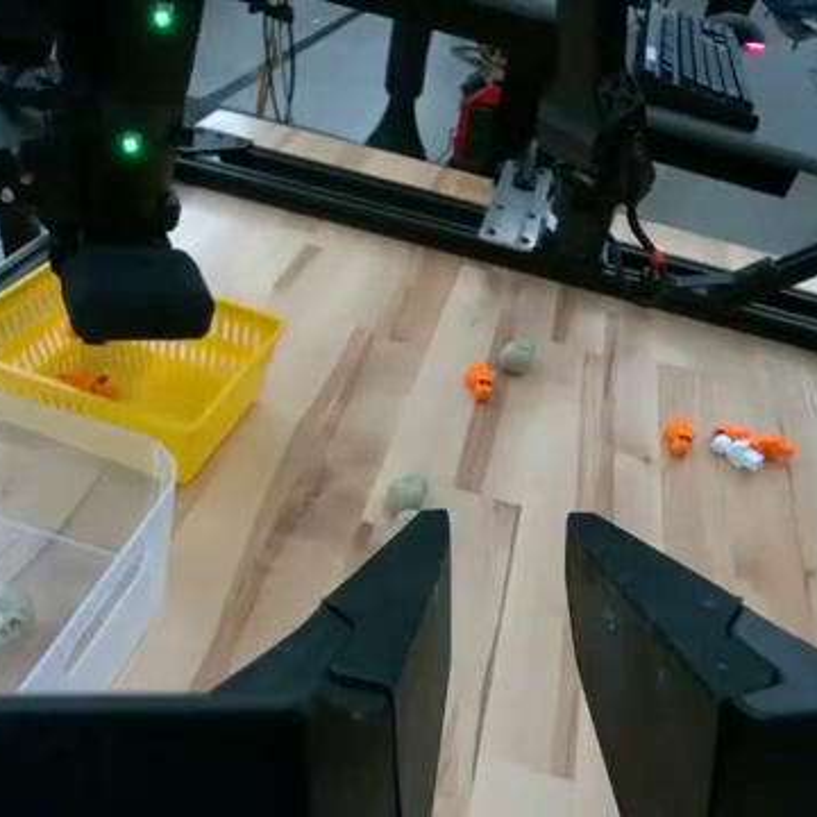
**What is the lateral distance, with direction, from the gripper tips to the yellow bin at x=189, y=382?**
left 173mm

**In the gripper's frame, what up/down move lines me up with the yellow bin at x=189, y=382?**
down 84mm

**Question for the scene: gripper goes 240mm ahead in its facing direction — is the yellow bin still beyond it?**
yes

